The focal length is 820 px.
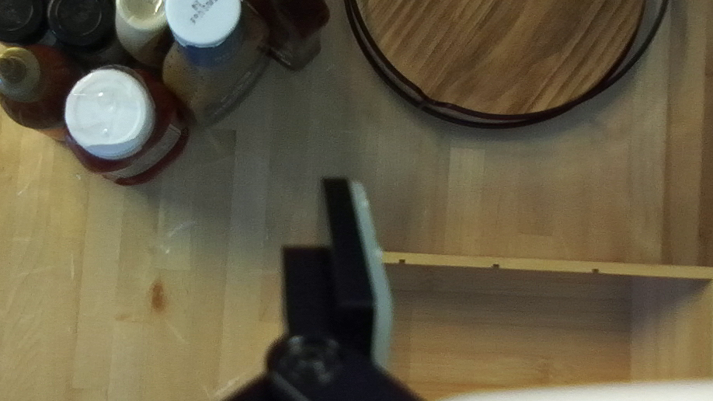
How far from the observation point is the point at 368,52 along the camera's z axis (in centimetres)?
63.2

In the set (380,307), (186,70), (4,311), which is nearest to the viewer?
(380,307)

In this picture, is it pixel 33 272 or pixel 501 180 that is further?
pixel 501 180

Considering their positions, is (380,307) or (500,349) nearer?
(380,307)

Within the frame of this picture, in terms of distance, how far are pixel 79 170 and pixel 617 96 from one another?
429mm

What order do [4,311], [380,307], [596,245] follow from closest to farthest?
[380,307] < [4,311] < [596,245]

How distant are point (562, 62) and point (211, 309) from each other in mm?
329

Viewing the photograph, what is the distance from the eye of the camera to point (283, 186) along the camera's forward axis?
2.099ft

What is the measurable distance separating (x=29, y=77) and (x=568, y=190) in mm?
415

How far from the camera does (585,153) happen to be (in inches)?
26.26

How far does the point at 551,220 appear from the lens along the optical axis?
0.661 meters

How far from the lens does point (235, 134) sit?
638mm

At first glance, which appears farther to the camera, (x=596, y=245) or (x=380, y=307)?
(x=596, y=245)

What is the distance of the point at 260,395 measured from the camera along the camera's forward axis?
0.115 m

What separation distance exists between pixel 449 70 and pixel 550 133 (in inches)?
3.90

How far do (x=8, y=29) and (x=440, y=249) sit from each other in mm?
357

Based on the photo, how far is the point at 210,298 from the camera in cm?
62.9

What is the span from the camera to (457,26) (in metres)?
0.636

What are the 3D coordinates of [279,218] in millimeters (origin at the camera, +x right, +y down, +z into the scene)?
(-61, 14, 638)

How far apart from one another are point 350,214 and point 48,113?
41.2 centimetres

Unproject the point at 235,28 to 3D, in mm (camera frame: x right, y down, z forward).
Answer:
(-65, -93, 434)

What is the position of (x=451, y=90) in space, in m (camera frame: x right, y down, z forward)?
(0.071, -0.084, 0.632)

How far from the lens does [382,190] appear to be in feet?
2.126
